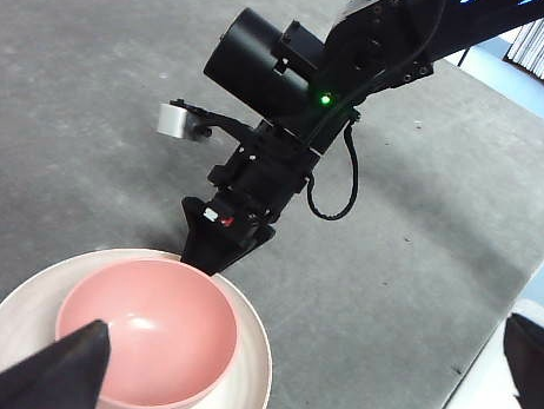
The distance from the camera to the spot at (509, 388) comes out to 48 centimeters.
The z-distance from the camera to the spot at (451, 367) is 48 centimeters.
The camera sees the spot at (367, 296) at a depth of 52 centimeters.
